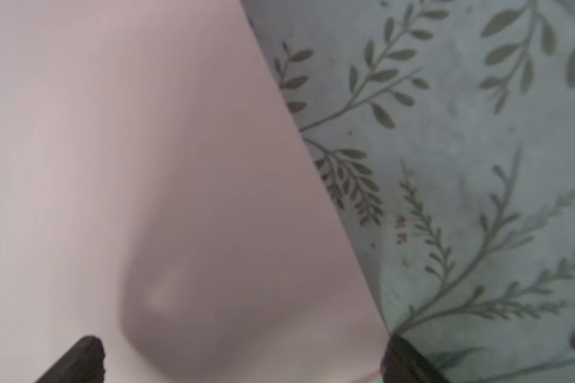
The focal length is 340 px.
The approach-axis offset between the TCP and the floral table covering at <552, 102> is 10 mm.
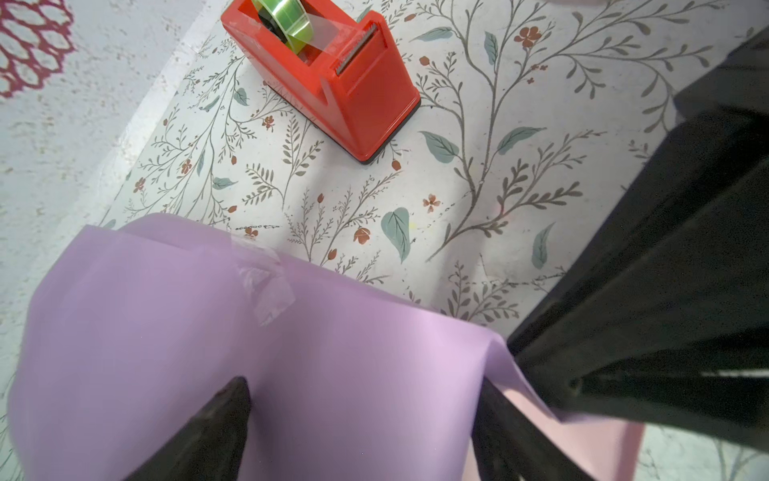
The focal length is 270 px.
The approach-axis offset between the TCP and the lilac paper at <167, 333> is 16 mm.
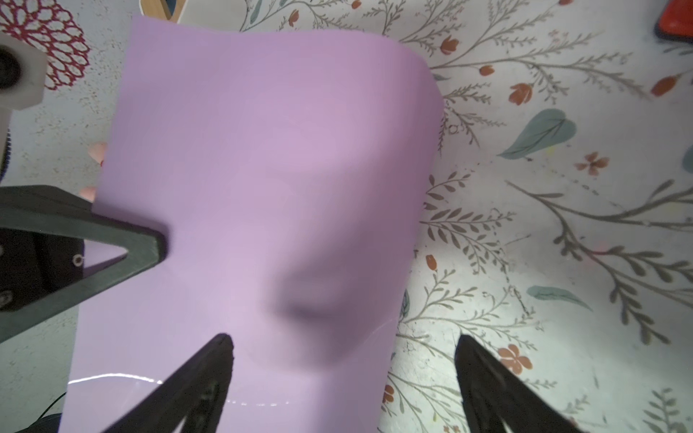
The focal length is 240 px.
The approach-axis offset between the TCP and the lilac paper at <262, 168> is 54 mm.
